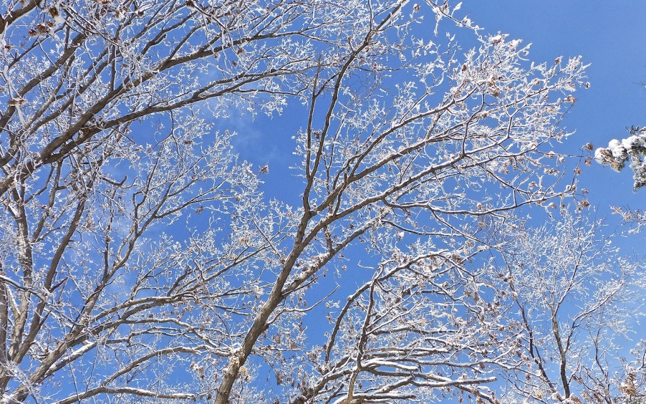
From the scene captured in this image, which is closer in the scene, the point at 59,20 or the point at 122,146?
the point at 59,20

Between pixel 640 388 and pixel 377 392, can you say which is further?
pixel 640 388

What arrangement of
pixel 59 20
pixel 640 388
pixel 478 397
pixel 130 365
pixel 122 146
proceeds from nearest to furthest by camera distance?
1. pixel 59 20
2. pixel 478 397
3. pixel 122 146
4. pixel 130 365
5. pixel 640 388

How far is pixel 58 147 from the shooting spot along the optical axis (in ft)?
14.7

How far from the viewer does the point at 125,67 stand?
12.7 ft

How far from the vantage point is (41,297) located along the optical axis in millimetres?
3283

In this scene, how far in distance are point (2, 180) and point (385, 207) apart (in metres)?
4.79

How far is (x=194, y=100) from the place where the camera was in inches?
207

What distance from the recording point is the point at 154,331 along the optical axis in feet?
25.7

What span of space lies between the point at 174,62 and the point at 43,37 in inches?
75.9

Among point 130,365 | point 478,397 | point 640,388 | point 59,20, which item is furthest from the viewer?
point 640,388

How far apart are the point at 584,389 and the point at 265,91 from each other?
32.7 ft

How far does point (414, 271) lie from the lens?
5.45 metres

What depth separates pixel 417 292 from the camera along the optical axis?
5.70m

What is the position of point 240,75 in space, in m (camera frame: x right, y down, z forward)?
(-1.10, -1.70, 5.69)

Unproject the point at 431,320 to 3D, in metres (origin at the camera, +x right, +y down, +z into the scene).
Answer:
(1.56, 1.71, 6.08)

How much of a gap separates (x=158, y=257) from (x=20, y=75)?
4626 millimetres

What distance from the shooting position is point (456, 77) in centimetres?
543

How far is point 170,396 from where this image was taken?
6.17 meters

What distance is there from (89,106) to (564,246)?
36.7 feet

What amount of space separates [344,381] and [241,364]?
142 centimetres

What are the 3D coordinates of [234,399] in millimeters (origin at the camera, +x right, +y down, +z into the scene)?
(-1230, 2744, 5883)

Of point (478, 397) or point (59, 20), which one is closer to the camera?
point (59, 20)
